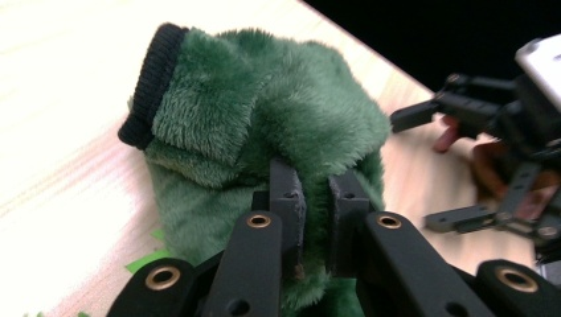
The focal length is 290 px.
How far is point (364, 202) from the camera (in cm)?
7.9
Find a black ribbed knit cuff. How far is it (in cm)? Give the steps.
Pixel: (135, 135)
Opposite edges: (132, 144), (174, 26)
Apparent size = √((174 − 132)² + (144 − 26)²) = 125 px
Real size ≈ 4.6 cm
Depth = focal length × real size / apparent size = 290 × 4.6 / 125 = 10.7 cm
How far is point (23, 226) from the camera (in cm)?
13.1
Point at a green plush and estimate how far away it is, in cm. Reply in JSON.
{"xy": [248, 97], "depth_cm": 10.2}
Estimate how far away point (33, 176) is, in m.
0.14
